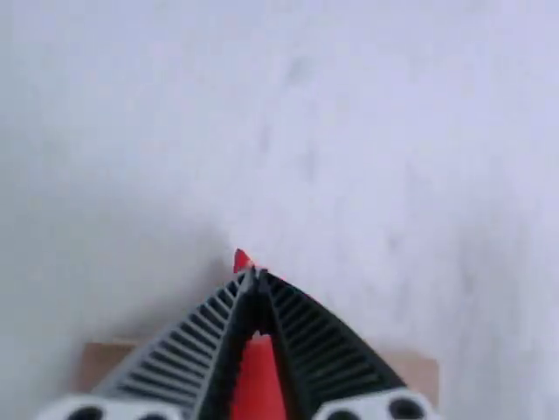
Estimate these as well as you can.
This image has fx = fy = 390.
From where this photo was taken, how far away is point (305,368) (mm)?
85 mm
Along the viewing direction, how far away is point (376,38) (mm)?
155 mm
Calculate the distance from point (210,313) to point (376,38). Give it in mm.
121 mm
